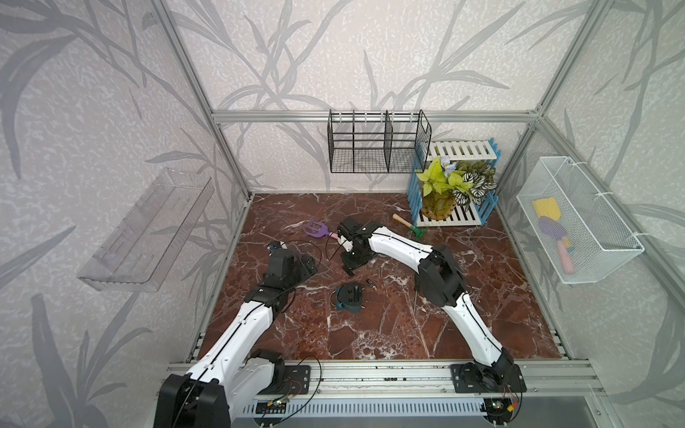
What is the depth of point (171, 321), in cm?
79.1
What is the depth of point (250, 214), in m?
1.158
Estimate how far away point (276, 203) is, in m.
1.197
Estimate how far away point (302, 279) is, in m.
0.766
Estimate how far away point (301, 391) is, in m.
0.729
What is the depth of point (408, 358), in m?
0.791
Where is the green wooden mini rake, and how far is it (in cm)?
(418, 233), 108.8 cm
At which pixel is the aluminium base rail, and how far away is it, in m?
(322, 378), 0.766 m
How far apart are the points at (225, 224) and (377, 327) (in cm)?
74.8
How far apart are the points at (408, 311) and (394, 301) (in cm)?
5.5
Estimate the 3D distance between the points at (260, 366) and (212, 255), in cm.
55.7
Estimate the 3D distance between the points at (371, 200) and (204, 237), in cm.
68.4
